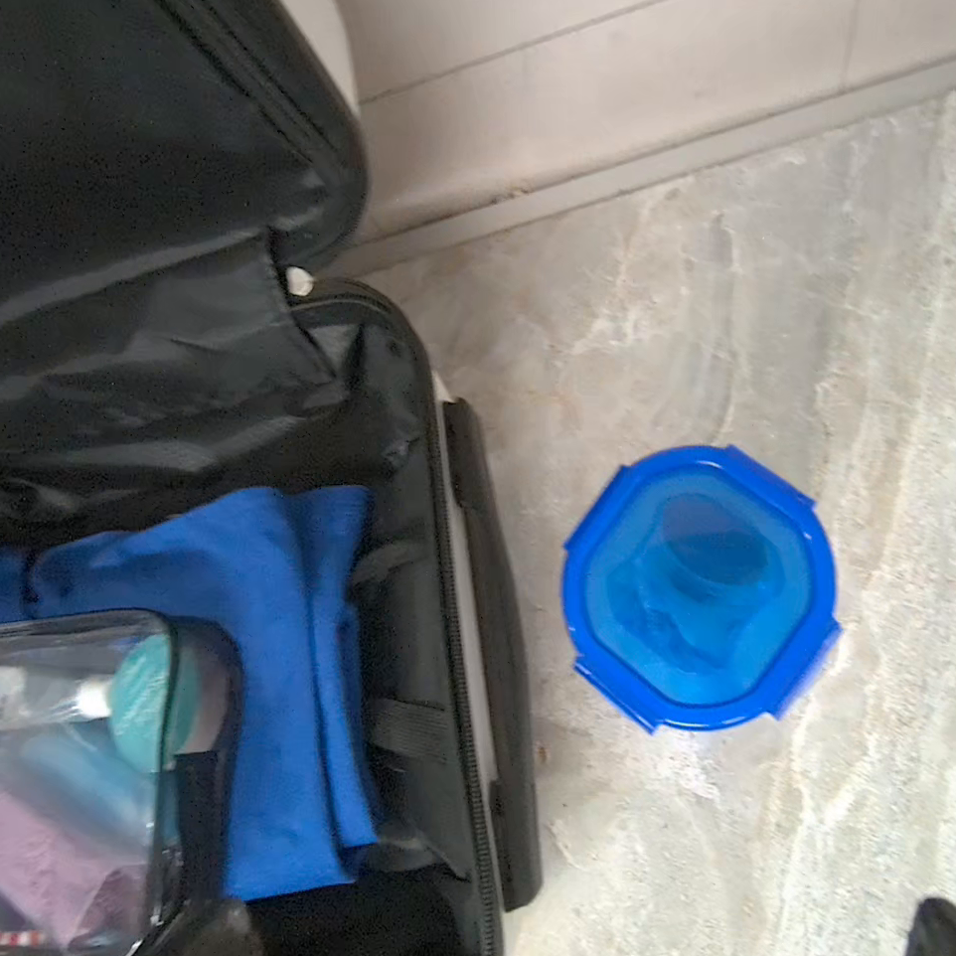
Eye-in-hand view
To centre the luggage located at (6, 139) in the photo, should the camera be panned right or left?
(1) right (2) left
(2) left
Rotating the image by a half turn, which half holds the blue lid located at (669, 665), right or left?
(1) right (2) left
(2) left
Measuring each object's horizontal distance from the right edge of the image, which is closer, the luggage located at (6, 139) or the blue lid located at (669, 665)?
(1) the blue lid (2) the luggage
(1) the blue lid
Sliding a ruler held flat across the picture from its bottom edge upward, which of the blue lid located at (669, 665) or the luggage located at (6, 139) does the ruler reach first?
(1) the blue lid (2) the luggage
(1) the blue lid
